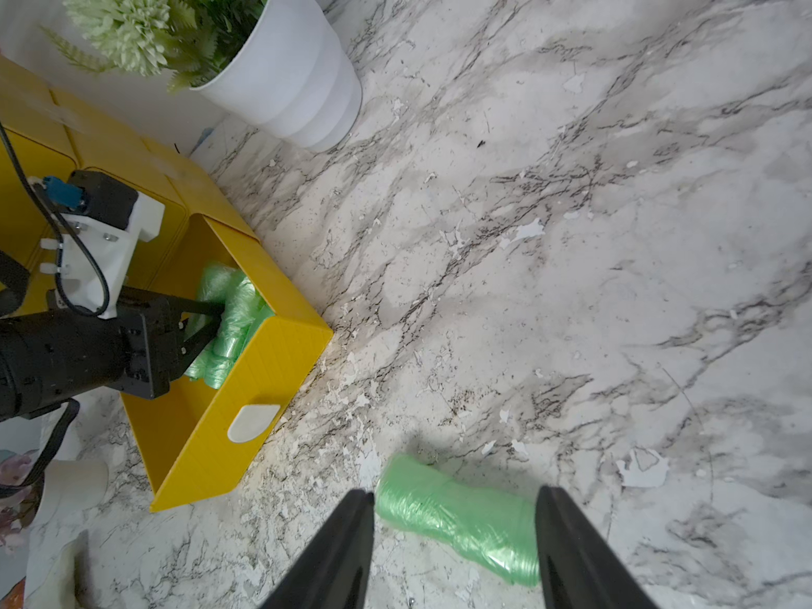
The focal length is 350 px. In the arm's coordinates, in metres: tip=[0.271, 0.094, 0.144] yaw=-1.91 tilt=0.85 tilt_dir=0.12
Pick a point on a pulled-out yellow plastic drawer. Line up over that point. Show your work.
Pulled-out yellow plastic drawer: pixel (261, 370)
Where the gripper would land: (550, 460)
Error right in the picture ≈ -0.211 m
Error up in the picture ≈ 0.056 m
Picture right, in the arm's axes = (cos(yaw), sin(yaw)) = (cos(-1.91), sin(-1.91)) = (-0.333, -0.943)
Picture up, in the arm's axes = (-sin(yaw), cos(yaw)) = (0.943, -0.333)
Move = error right * picture right + error up * picture up = -0.211 * (-0.333, -0.943) + 0.056 * (0.943, -0.333) = (0.123, 0.180) m
Goal = tip + move = (0.271, 0.094) + (0.123, 0.180) = (0.394, 0.274) m
Distance to move = sqrt(0.123^2 + 0.180^2) = 0.218 m
Lined up before moving (within 0.02 m)? 0.218 >= 0.02, so no
